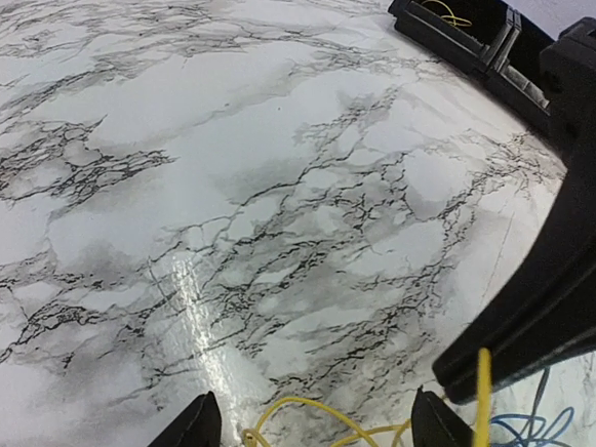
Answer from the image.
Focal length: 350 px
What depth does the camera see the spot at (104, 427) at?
The estimated depth of the spot at (104, 427) from the camera is 0.106 metres.

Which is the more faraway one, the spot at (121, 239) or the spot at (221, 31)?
Looking at the spot at (121, 239) and the spot at (221, 31), the one further back is the spot at (221, 31).

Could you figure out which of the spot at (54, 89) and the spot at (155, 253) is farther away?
Of the spot at (54, 89) and the spot at (155, 253), the one farther from the camera is the spot at (54, 89).

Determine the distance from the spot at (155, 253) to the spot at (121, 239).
Going straight from the spot at (155, 253) to the spot at (121, 239) covers 0.019 metres.

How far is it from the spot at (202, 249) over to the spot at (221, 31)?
The straight-line distance between the spot at (202, 249) and the spot at (221, 31) is 0.197 metres.

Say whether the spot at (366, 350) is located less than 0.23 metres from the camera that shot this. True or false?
true

